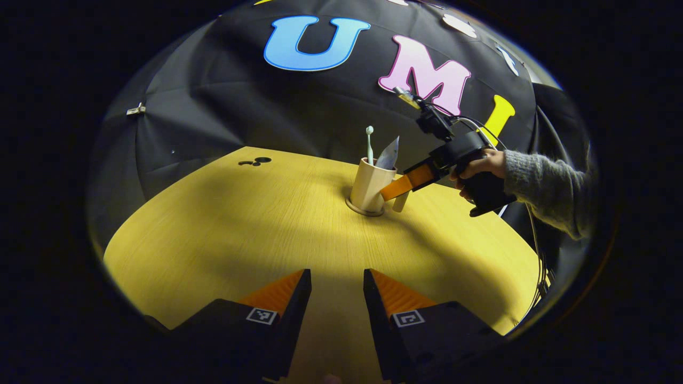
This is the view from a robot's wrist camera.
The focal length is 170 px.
[request] Which one is more distant from the lens: the surface at column 377, row 169 or the surface at column 373, row 272?
[reply] surface at column 377, row 169
[request] Okay, the surface at column 451, row 152 versus the surface at column 369, row 78: which one's closer to the camera?
[reply] surface at column 451, row 152
[request] Estimate the camera's range to the surface at column 267, row 81. [centimeters]
[reply] 39.3
[request] Would you say the surface at column 297, row 104 sits under 20 cm away from the camera?
[reply] Nope
